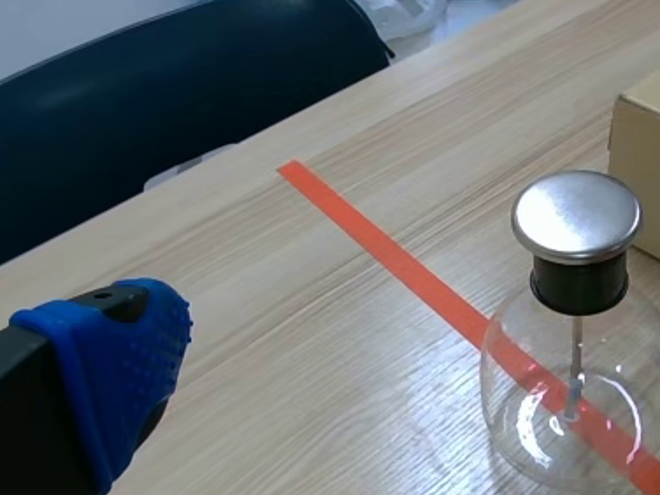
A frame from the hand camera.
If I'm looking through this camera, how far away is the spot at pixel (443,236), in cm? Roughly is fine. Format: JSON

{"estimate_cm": 48}

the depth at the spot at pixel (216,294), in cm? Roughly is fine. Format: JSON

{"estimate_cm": 49}

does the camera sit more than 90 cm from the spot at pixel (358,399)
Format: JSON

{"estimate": false}

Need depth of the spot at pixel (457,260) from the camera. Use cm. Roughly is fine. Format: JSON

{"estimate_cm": 46}

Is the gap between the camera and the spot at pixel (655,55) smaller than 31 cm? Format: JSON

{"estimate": false}

